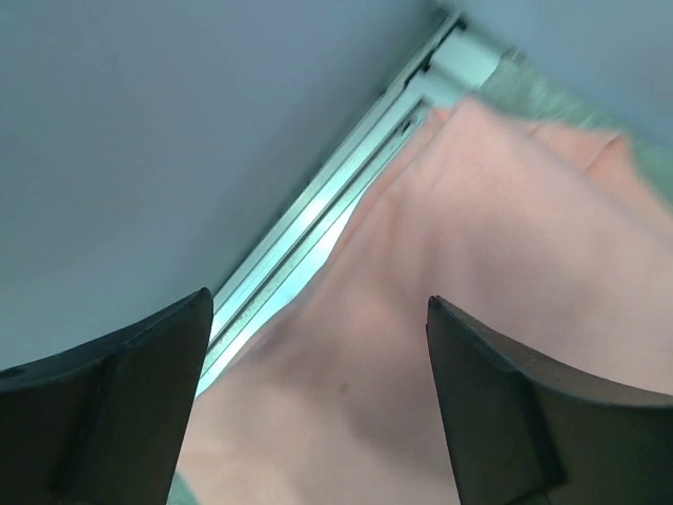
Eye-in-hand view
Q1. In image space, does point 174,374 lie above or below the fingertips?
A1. Below.

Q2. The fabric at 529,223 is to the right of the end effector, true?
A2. Yep.

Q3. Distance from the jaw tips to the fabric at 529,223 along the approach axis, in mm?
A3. 51mm.

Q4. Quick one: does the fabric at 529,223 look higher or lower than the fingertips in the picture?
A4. Higher.

